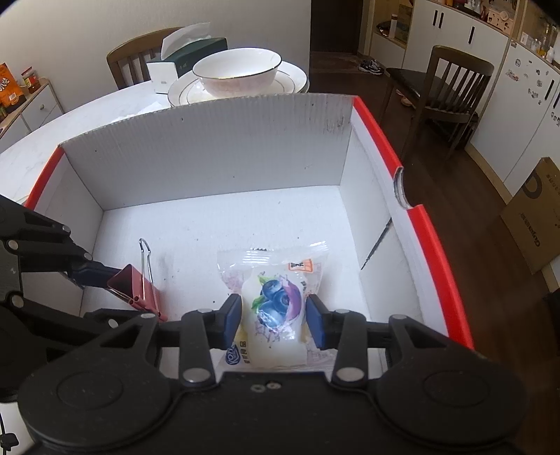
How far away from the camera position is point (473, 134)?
1323 mm

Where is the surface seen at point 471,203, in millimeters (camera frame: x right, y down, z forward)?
(1153, -209, 1194)

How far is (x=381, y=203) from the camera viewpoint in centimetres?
16.1

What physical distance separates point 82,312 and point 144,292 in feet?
0.317

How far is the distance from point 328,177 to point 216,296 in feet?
0.513

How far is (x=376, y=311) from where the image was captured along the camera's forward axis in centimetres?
17.9

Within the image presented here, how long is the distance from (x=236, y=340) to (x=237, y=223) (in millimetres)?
128

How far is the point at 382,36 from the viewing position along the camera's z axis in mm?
1852

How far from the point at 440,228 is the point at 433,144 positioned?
0.737 m

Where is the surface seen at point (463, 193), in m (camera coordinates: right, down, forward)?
(1.120, -0.269, 1.230)

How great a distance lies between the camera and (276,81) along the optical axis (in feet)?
1.063

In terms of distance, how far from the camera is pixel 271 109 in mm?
188

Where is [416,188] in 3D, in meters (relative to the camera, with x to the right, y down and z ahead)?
(0.767, -0.275, 1.246)

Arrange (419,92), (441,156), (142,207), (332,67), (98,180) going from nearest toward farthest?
1. (98,180)
2. (142,207)
3. (419,92)
4. (441,156)
5. (332,67)

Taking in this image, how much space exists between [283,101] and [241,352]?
179mm

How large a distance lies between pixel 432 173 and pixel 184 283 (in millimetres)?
1548

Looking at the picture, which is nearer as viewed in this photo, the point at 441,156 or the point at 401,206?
the point at 401,206

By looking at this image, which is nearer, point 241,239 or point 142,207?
point 241,239

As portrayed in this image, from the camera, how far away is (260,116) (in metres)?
0.193

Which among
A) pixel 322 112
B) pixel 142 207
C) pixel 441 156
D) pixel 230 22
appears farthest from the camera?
pixel 441 156

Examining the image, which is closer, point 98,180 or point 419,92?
point 98,180

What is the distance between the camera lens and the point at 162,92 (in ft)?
1.344

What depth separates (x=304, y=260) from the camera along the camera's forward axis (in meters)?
0.165
